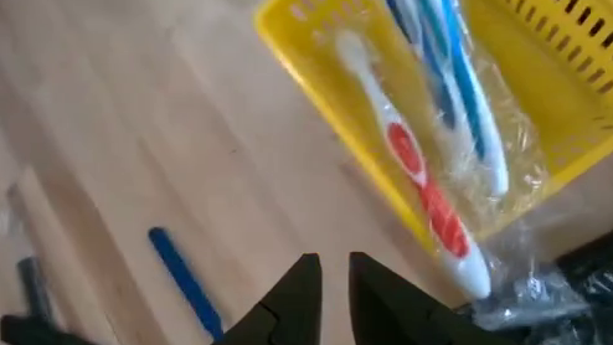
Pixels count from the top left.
How far do I shift left or right to line up with the yellow bin near [595, 62]? I need it in metres. A rough figure will do. Return JSON. Positive means left. Answer: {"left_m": -0.12}
How far ahead of your fingertips is the yellow bin near [595, 62], counting only the way the gripper faces? I need it in metres. A rough figure will do. Return JSON. Answer: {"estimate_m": 0.08}
Am I supposed to move up or down in my camera frame to point at the yellow bin near [595, 62]? Return JSON. Answer: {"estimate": "up"}
